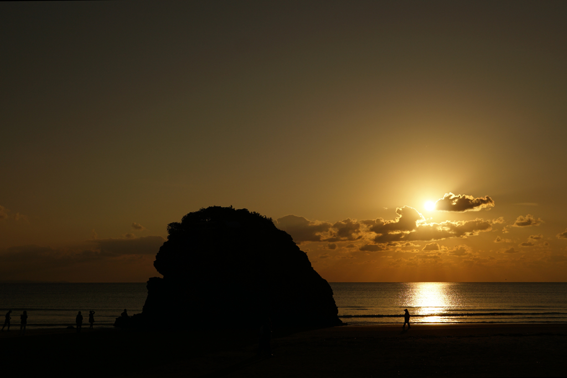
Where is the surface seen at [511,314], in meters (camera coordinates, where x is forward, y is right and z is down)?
(77.31, 41.33, 22.70)

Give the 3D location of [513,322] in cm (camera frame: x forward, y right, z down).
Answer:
(5828, 3146, 1832)

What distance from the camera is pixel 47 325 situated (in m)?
57.9

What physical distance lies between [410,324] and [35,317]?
63355mm

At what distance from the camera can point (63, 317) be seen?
73.6 meters

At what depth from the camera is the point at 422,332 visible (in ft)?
120

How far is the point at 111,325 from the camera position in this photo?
57531 mm

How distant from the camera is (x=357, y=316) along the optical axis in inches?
2773

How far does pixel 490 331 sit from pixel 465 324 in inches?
637

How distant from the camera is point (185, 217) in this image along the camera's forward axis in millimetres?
51469

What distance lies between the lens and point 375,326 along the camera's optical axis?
4497 centimetres

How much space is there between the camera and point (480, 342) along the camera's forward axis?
93.6ft

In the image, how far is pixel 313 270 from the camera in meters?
50.4

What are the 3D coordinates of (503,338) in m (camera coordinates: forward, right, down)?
(30.80, 15.87, 10.84)
